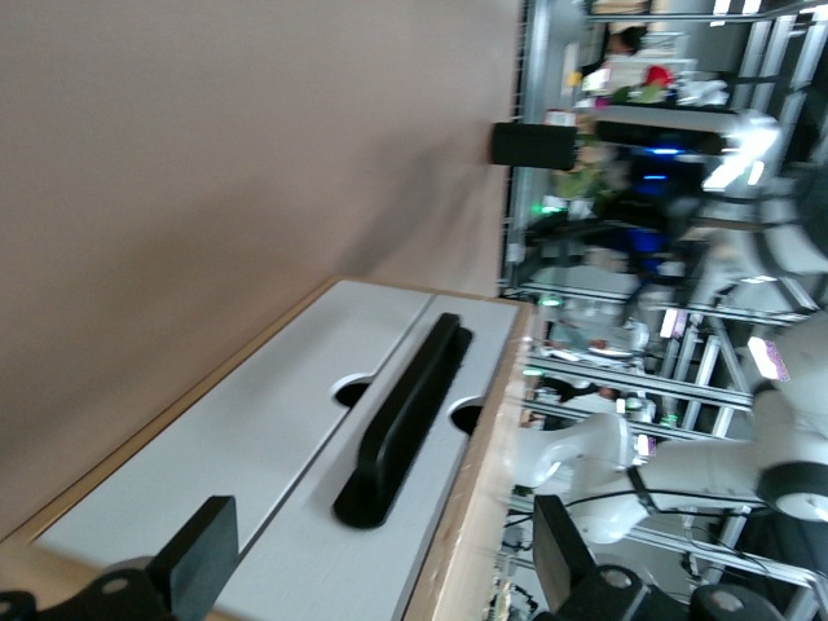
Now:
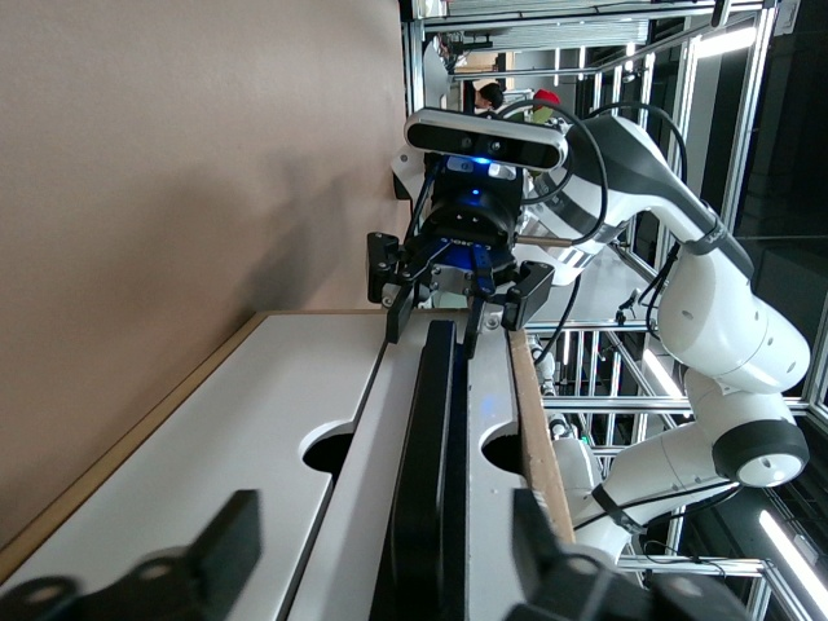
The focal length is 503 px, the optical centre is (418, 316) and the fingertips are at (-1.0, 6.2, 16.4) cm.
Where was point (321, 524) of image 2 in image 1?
[331, 438]
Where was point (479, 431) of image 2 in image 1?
[454, 399]
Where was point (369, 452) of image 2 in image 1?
[375, 399]
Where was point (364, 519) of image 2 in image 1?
[357, 440]
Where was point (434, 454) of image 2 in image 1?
[397, 406]
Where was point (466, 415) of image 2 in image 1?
[449, 386]
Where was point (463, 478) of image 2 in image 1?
[427, 428]
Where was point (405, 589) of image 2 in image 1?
[361, 482]
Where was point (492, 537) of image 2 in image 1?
[430, 468]
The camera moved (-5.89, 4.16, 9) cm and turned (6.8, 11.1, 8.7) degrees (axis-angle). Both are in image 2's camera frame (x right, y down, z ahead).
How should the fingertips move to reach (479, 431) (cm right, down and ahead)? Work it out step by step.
In image 1: (454, 399)
Lens distortion: small
Corrected for the turn = (454, 399) rotated by (-6.8, -11.1, -8.7) degrees = (373, 463)
Disparity in x = 373 - 479 = -106 px
Pixels from centre = 373 - 418 = -45 px
Depth = (focal length * move right - pixels from centre * move ahead) / disparity = (503 * (-5.89) - (-45) * 9) / (-106) = (-2962.67 - (-405)) / (-106) = -2557.67 / (-106) = 24.1 cm
Right of the camera = (x - centre x) * depth / focal length = (479 - 418) * 24.1 / 503 = 2.9 cm
Down from the camera = (y - centre y) * depth / focal length = (431 - 316) * 24.1 / 503 = 5.5 cm
From the fingertips = (right, down, depth) - fingertips = (2.9, 5.5, 24.1) - (-1.0, 6.2, 16.4) = (3.9, -0.7, 7.7) cm
Would the fingertips close on that exact spot? no
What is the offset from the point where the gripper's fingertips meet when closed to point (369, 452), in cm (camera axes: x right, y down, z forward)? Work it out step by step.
In image 1: (375, 399)
Lens distortion: small
Corrected for the turn = (375, 399) rotated by (-6.8, -11.1, -8.7) degrees = (290, 479)
Disparity in x = 290 - 369 = -79 px
Pixels from centre = 290 - 418 = -128 px
Depth = (focal length * move right - pixels from centre * move ahead) / disparity = (503 * (-5.89) - (-128) * 9) / (-79) = (-2962.67 - (-1152)) / (-79) = -1810.67 / (-79) = 22.9 cm
Right of the camera = (x - centre x) * depth / focal length = (369 - 418) * 22.9 / 503 = -2.2 cm
Down from the camera = (y - centre y) * depth / focal length = (452 - 316) * 22.9 / 503 = 6.2 cm
From the fingertips = (right, down, depth) - fingertips = (-2.2, 6.2, 22.9) - (-1.0, 6.2, 16.4) = (-1.2, 0.0, 6.5) cm
Would the fingertips close on that exact spot? no
